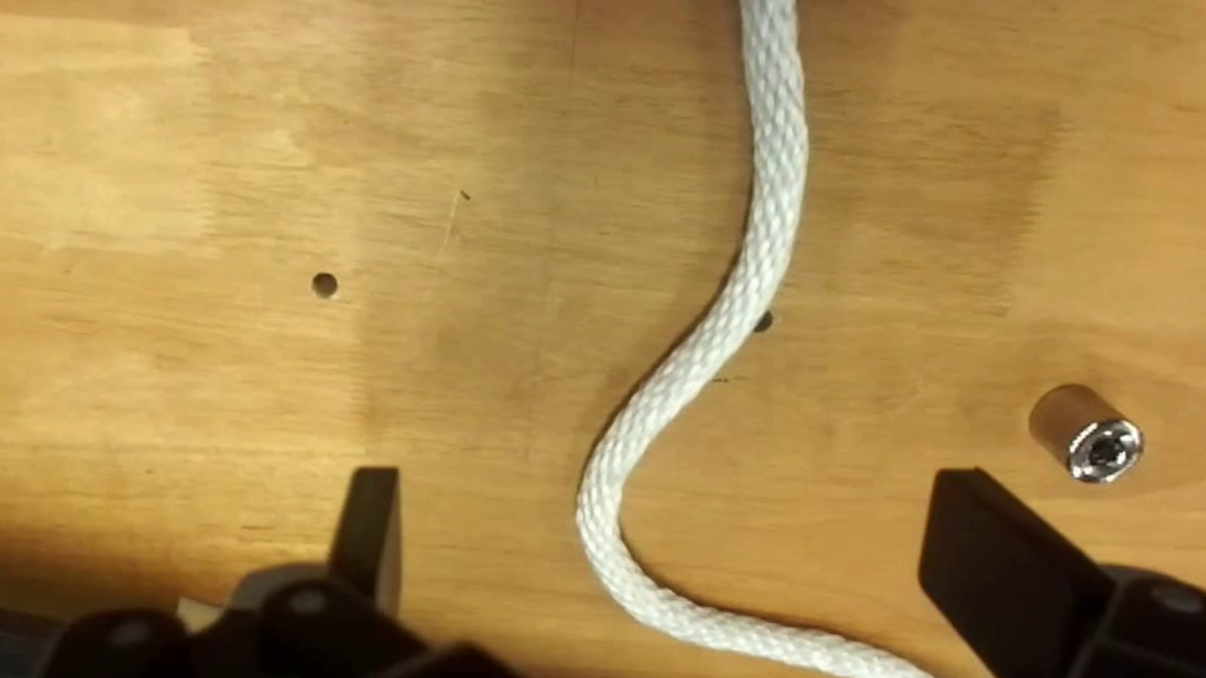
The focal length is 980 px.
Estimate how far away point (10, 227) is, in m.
0.347
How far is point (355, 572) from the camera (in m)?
0.126
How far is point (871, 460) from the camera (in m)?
0.383
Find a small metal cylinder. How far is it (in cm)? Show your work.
Location: (1079, 428)
Edges: (1059, 460), (1113, 406)
Apparent size = √((1113 − 1059)² + (460 − 406)²) = 76 px
Actual size ≈ 2.7 cm
Depth = focal length × actual size ÷ apparent size = 980 × 2.7 ÷ 76 = 34.8 cm
